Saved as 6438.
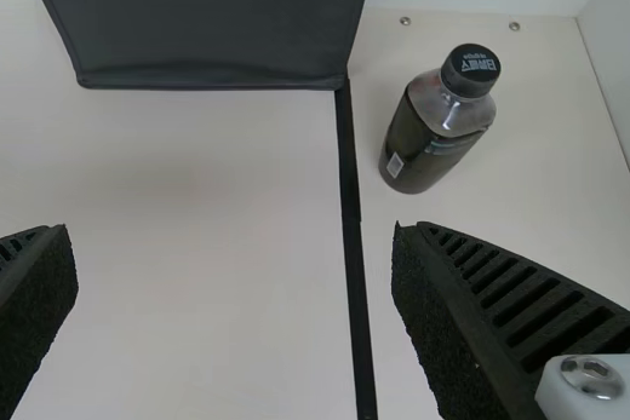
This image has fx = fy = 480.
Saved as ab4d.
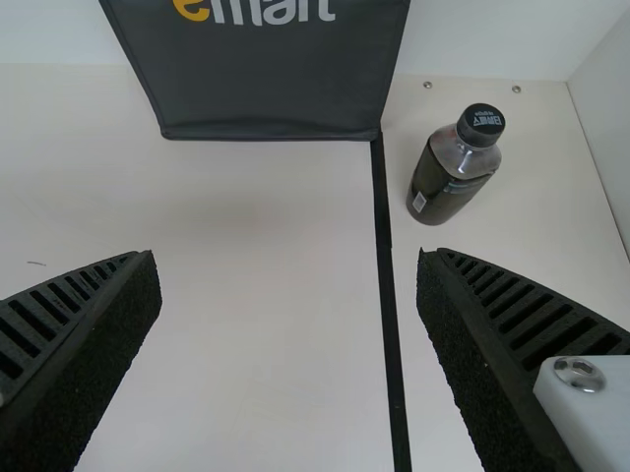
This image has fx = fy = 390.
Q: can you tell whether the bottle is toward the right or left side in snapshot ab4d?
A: right
